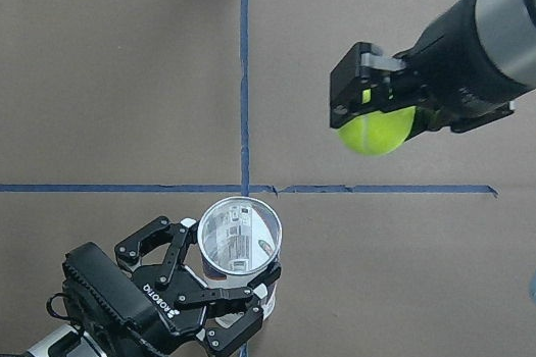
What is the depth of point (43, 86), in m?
0.946
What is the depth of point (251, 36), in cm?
97.9
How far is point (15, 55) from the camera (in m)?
0.967
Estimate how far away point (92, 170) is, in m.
0.902
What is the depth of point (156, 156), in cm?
90.8
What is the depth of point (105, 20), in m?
0.986
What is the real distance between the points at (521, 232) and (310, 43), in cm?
37.9
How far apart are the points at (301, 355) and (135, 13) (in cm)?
53.1
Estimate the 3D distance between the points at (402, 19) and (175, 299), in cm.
59.2
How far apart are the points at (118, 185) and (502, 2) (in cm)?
57.7
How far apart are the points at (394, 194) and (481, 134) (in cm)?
14.8
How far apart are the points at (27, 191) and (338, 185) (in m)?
0.391
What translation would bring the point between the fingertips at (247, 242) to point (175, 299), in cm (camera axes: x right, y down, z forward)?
-6.2, 5.2, -5.0
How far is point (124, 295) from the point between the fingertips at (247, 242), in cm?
17.7
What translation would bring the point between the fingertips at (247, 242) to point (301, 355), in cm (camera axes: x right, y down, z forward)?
6.0, 12.4, 15.1
